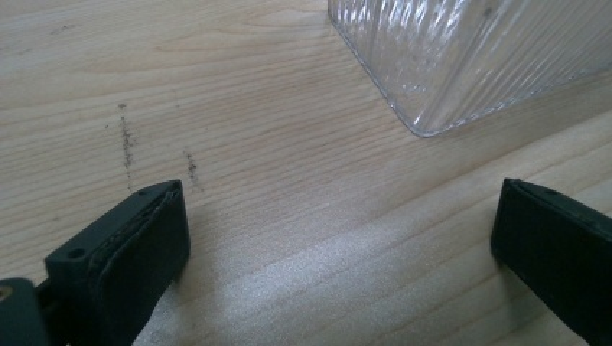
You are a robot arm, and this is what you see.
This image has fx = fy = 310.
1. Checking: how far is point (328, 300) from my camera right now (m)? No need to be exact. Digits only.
0.10
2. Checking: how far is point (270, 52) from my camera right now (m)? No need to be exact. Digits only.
0.14
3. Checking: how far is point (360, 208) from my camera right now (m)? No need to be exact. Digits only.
0.11
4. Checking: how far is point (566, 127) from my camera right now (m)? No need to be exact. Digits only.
0.13
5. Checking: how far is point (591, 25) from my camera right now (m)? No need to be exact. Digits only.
0.10
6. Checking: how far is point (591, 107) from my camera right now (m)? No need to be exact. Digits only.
0.13
